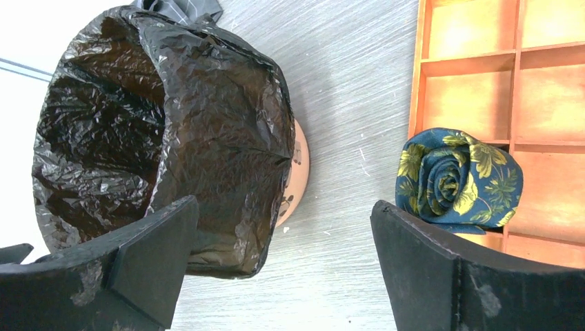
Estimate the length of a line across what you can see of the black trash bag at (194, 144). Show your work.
Physical span: about 28.3 cm
Edges: (39, 120), (290, 159)
Span in the image = sqrt((290 - 39)^2 + (159 - 120)^2) = 254 px
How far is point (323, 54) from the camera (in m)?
0.427
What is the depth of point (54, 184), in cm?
33.1
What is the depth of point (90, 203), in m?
0.347
